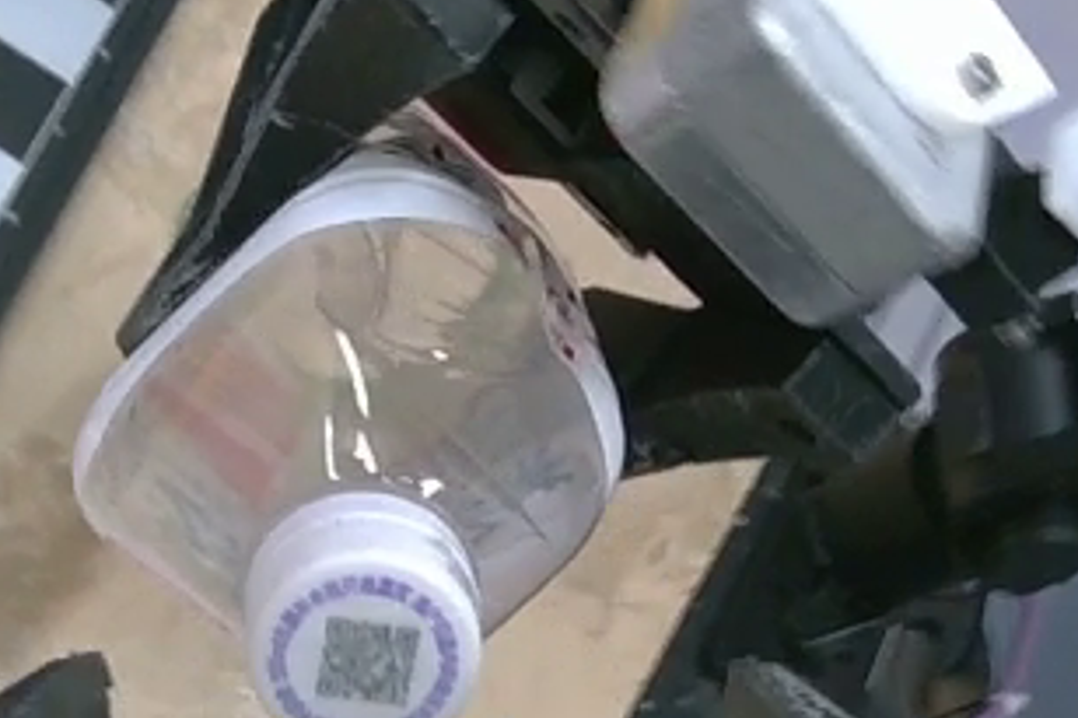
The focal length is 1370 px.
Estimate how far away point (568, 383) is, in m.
0.218
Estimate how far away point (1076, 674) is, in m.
0.637
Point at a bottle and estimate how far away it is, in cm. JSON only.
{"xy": [362, 446], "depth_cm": 20.1}
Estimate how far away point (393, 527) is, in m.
0.173
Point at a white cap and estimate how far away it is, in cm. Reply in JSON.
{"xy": [362, 604], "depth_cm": 16.6}
